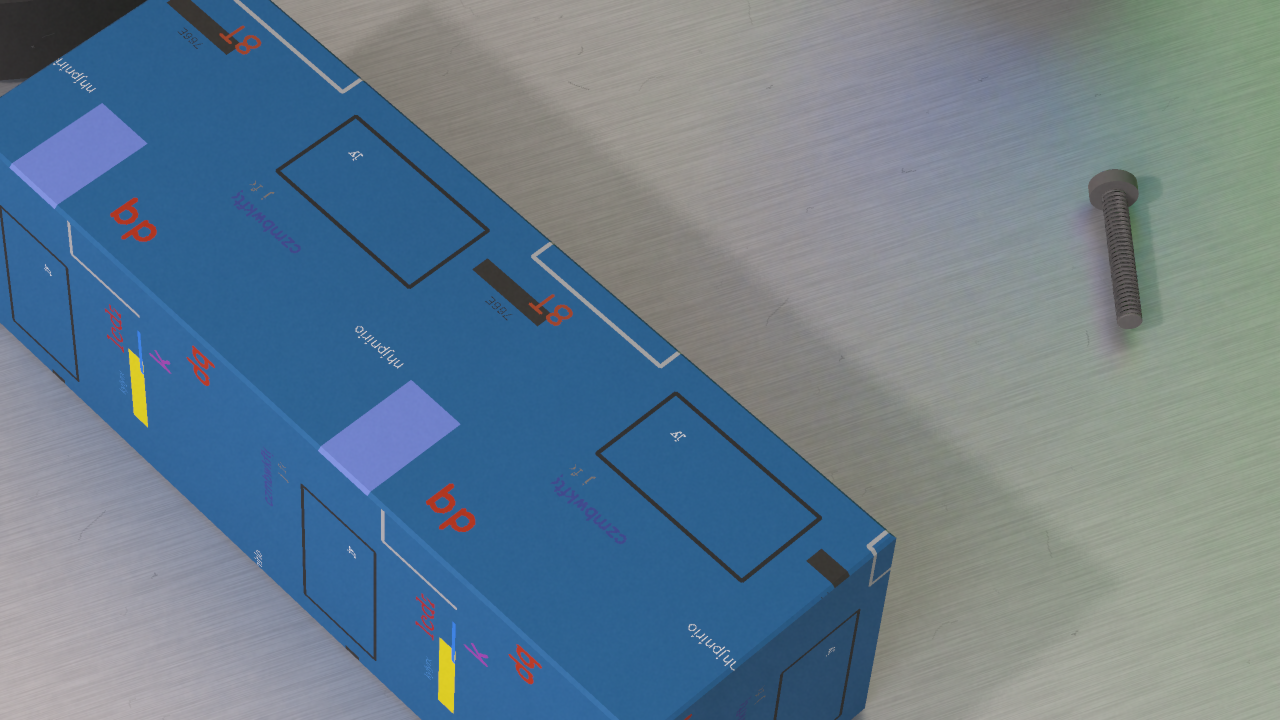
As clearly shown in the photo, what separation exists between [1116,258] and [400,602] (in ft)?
0.659

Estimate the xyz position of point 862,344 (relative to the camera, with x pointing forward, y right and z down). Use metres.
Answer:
(0.932, 0.050, -0.004)

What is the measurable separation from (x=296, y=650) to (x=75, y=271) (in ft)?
0.305

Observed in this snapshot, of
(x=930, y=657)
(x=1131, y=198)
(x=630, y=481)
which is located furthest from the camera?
(x=1131, y=198)

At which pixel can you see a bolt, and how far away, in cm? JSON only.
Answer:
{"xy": [1115, 205], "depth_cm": 94.9}

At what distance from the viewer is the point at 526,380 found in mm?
839

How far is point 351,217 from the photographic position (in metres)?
0.861

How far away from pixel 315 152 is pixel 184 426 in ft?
0.211

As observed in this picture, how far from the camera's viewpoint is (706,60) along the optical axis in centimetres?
97.9

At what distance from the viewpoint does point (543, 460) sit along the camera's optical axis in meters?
0.828

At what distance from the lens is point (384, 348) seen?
2.762 ft

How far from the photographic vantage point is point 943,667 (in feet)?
2.898

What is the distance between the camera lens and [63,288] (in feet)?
2.892

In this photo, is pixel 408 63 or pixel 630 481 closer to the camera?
pixel 630 481

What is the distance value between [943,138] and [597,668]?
218mm

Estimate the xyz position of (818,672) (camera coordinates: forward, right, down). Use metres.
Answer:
(0.839, 0.036, 0.064)

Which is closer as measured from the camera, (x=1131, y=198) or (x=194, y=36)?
(x=194, y=36)

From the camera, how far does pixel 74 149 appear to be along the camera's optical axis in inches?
34.17
